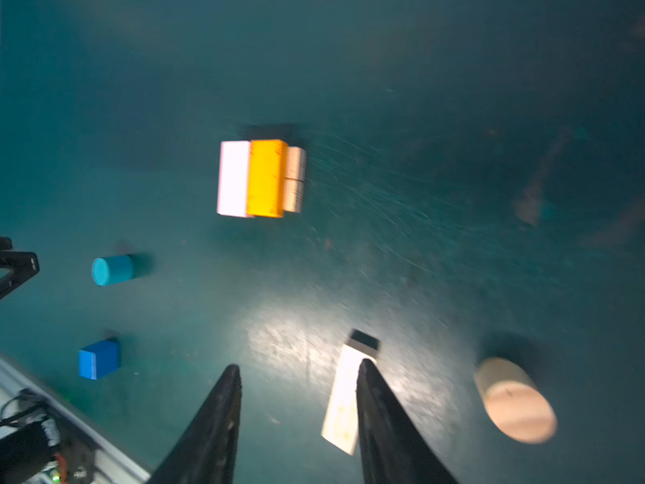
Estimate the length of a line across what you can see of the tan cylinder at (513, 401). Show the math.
True size: about 2.9 cm
Endpoints: (491, 419), (534, 386)
Size in the image = sqrt((534 - 491)^2 + (419 - 386)^2) = 54 px
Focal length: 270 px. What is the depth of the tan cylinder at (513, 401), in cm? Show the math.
Distance = focal length * true size / size in the image = 270 * 2.9 / 54 = 14.5 cm
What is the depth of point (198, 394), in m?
0.29
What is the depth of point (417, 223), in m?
0.20
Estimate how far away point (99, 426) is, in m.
0.36
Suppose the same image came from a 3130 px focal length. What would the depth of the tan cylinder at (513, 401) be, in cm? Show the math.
Distance = focal length * true size / size in the image = 3130 * 2.9 / 54 = 168.1 cm
